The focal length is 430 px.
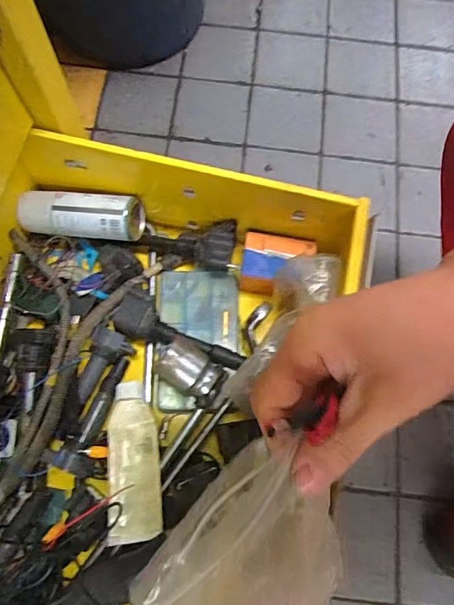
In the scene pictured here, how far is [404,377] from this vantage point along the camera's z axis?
8.14 inches

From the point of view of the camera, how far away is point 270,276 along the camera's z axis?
52.0 centimetres

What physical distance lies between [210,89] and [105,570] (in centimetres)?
89.8

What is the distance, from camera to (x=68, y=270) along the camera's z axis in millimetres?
539

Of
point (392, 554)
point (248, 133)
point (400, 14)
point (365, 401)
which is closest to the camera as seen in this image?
point (365, 401)

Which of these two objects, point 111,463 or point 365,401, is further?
point 111,463

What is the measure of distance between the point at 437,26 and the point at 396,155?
370 mm

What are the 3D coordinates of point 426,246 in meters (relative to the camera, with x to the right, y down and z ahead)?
(0.400, -0.112, 0.865)

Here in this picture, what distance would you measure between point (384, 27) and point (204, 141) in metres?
0.53

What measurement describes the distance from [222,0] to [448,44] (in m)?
0.53

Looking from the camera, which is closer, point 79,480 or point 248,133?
point 79,480

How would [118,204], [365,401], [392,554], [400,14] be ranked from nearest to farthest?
[365,401] → [118,204] → [392,554] → [400,14]

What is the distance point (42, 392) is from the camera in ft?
1.58

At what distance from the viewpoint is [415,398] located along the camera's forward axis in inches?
8.08

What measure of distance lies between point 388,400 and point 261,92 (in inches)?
35.30

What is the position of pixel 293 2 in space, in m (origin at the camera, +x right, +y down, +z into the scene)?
(0.157, -0.711, 1.022)

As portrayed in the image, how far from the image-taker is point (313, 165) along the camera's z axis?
89.2 centimetres

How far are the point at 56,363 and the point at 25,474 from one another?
11.8 cm

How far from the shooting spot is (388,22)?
1.00 metres

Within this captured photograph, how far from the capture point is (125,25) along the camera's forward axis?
2.844 feet

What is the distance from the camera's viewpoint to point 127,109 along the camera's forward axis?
2.967ft

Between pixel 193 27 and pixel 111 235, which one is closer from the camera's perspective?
pixel 111 235

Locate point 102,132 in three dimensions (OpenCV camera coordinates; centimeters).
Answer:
(-25.6, -34.9, 88.3)
